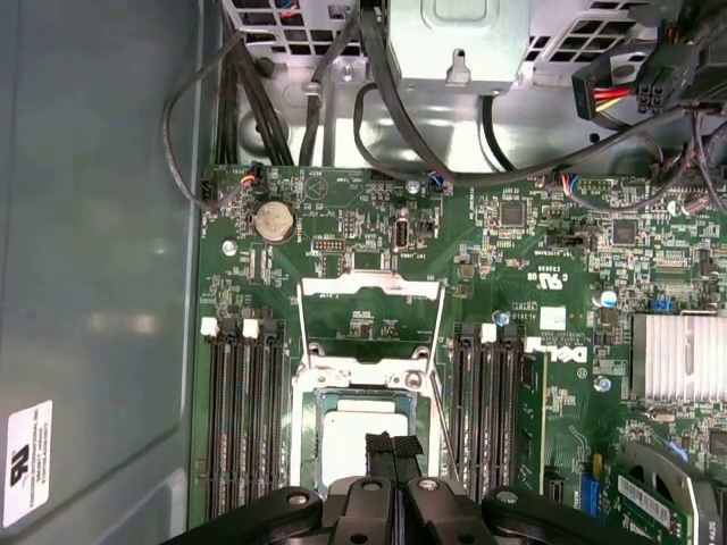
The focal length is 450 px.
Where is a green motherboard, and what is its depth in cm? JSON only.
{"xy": [508, 290], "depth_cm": 23.2}
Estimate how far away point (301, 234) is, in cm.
23.5
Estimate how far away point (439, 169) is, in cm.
20.4
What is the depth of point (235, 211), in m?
0.24
